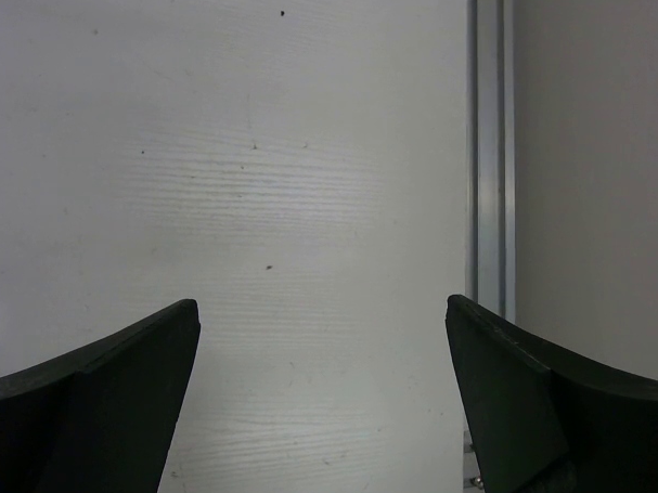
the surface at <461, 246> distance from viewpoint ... 35.4 cm
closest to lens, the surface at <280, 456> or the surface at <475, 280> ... the surface at <280, 456>
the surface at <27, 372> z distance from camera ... 8.7 cm
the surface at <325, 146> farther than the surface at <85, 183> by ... 5.0 cm
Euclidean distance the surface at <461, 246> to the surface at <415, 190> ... 6.1 cm
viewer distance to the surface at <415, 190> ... 34.5 cm
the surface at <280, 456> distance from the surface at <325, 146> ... 22.7 cm
